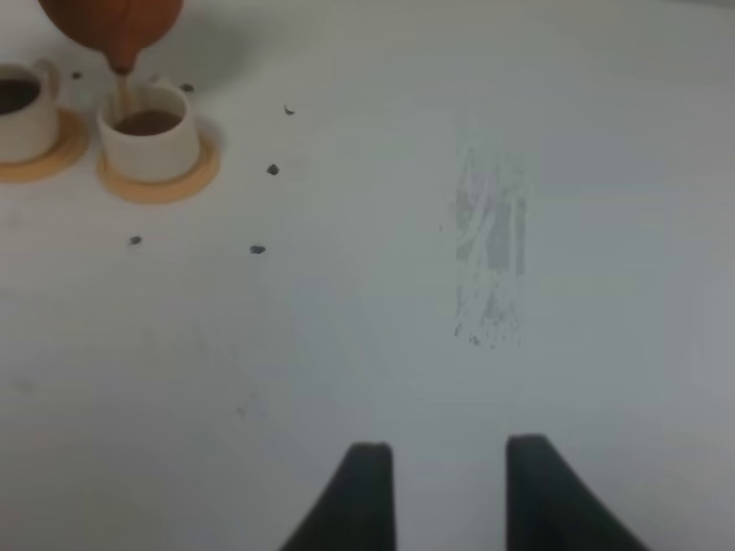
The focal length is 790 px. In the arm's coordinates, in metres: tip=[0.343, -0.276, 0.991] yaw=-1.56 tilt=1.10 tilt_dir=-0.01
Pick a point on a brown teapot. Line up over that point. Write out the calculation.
Brown teapot: at (117, 9)
Spot straight below the gripper: below the picture
Offset right in the picture ≈ -0.147 m
Offset up in the picture ≈ 0.336 m
Picture right, in the arm's axes = (cos(yaw), sin(yaw)) = (cos(-1.56), sin(-1.56)) = (0.011, -1.000)
Picture up, in the arm's axes = (-sin(yaw), cos(yaw)) = (1.000, 0.011)
Move = offset right · picture right + offset up · picture up = -0.147 · (0.011, -1.000) + 0.336 · (1.000, 0.011) = (0.334, 0.151) m
New position = tip + move = (0.343, -0.276) + (0.334, 0.151) = (0.677, -0.125) m
Distance to move = √(0.334² + 0.151²) = 0.367 m
Lined up before the move (within 0.02 m)? 0.367 ≥ 0.02, so no
